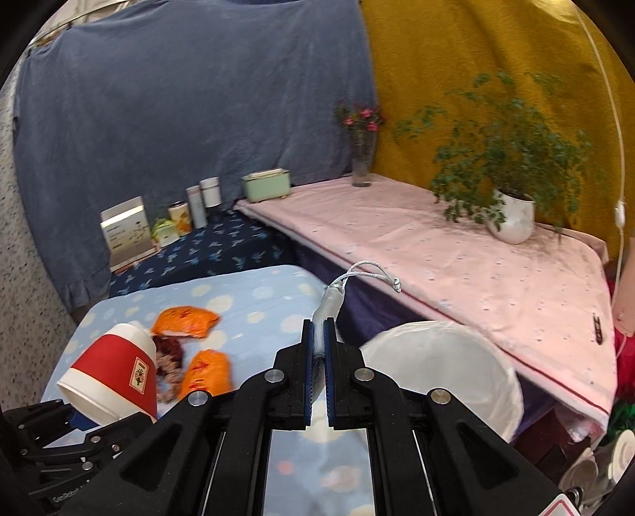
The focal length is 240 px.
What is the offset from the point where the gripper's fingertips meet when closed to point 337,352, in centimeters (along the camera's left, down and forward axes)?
(-0.6, -0.3, -3.7)

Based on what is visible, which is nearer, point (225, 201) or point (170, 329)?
point (170, 329)

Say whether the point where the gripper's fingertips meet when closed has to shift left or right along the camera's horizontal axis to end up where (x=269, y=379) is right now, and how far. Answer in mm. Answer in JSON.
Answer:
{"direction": "left", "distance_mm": 18}

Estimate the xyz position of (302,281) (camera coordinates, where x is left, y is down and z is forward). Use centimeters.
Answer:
(3.8, 3.3, 54.3)

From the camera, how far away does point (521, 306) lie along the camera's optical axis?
0.341m

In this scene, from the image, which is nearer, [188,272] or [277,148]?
[188,272]

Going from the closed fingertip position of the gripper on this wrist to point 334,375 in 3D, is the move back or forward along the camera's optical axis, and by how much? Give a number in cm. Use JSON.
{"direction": "back", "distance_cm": 5.0}

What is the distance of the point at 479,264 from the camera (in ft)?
1.573

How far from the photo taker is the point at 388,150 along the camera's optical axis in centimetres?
110.3

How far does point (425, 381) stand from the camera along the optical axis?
415 millimetres

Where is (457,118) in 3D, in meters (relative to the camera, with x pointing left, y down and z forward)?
(-0.531, -0.567, 0.707)

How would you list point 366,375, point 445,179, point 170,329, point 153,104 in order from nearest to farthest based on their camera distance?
point 366,375
point 170,329
point 445,179
point 153,104

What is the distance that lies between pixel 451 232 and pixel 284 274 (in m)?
0.476

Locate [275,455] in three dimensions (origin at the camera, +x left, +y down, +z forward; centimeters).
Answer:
(5.1, 22.1, 22.2)

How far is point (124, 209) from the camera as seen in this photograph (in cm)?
78.1

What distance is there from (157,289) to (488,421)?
765 millimetres

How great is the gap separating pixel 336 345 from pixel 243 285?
48.3 centimetres

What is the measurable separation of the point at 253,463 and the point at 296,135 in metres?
1.242

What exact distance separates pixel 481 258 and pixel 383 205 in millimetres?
452

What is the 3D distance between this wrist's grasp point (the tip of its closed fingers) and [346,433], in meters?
0.202

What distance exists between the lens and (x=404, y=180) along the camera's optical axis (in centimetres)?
114.1

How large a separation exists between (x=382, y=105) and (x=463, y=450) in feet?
4.068

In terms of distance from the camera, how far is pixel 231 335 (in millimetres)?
405

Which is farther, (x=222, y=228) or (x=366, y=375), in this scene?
(x=222, y=228)

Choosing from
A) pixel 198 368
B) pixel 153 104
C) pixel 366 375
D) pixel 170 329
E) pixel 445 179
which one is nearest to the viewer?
pixel 366 375

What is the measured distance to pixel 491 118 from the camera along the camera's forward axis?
1.930ft

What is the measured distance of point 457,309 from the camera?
36.3 centimetres
